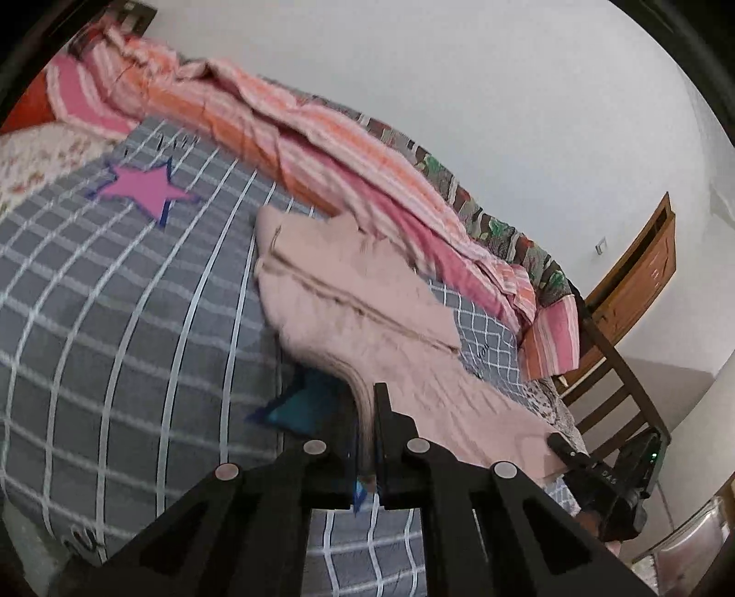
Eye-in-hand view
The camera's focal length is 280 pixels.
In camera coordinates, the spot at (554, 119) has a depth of 0.637 m.
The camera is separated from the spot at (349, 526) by 0.173 m.
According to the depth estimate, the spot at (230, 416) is 0.172 m from the camera.
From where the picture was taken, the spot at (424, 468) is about 0.072 m away.
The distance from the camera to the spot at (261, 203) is 0.417 m.
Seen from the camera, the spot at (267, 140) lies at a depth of 0.424 m.
